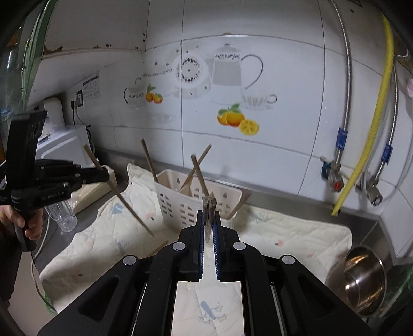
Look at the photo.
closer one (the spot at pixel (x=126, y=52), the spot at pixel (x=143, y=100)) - The spot at pixel (x=126, y=52).
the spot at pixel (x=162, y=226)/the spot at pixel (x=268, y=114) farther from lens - The spot at pixel (x=162, y=226).
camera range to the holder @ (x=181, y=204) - 0.328 m.
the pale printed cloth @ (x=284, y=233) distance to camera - 0.365 m.
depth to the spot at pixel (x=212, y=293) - 0.257 m.
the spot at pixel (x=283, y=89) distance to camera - 0.264 m.
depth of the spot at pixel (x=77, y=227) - 0.370 m.
